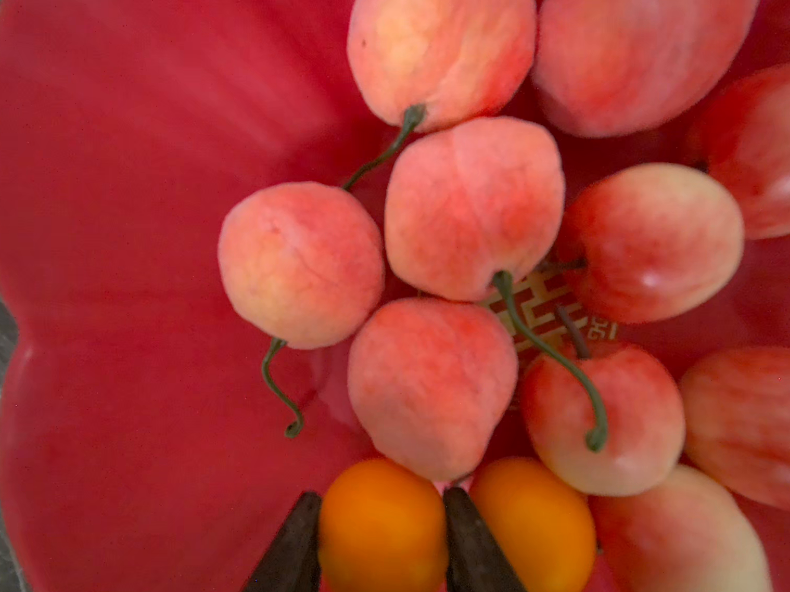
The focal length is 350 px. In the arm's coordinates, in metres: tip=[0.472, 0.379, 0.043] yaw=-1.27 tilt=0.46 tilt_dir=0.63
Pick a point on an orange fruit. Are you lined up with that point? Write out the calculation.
Orange fruit: pixel (382, 541)
Where the gripper would land: (384, 510)
Gap right in the picture ≈ 0.003 m
Gap up in the picture ≈ 0.005 m (measured parallel to the ground, though from here the point appears below the landing spot)
Picture right, in the arm's axes = (cos(yaw), sin(yaw)) = (cos(-1.27), sin(-1.27)) = (0.296, -0.955)
Picture up, in the arm's axes = (-sin(yaw), cos(yaw)) = (0.955, 0.296)
Move = gap right × picture right + gap up × picture up = 0.003 × (0.296, -0.955) + 0.005 × (0.955, 0.296) = (0.006, -0.001) m
New position = tip + move = (0.472, 0.379) + (0.006, -0.001) = (0.478, 0.378) m
Distance to move = √(0.006² + (-0.001)²) = 0.006 m
Lined up (within 0.02 m)? 0.006 < 0.02, so yes
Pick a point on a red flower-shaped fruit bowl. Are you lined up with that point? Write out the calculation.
Red flower-shaped fruit bowl: pixel (127, 242)
Where the gripper would land: (384, 510)
Gap right in the picture ≈ -0.064 m
Gap up in the picture ≈ 0.067 m
Picture right, in the arm's axes = (cos(yaw), sin(yaw)) = (cos(-1.27), sin(-1.27)) = (0.296, -0.955)
Picture up, in the arm's axes = (-sin(yaw), cos(yaw)) = (0.955, 0.296)
Move = gap right × picture right + gap up × picture up = -0.064 × (0.296, -0.955) + 0.067 × (0.955, 0.296) = (0.045, 0.081) m
New position = tip + move = (0.472, 0.379) + (0.045, 0.081) = (0.517, 0.460) m
Distance to move = √(0.045² + 0.081²) = 0.093 m
Lined up (within 0.02 m)? 0.093 ≥ 0.02, so no
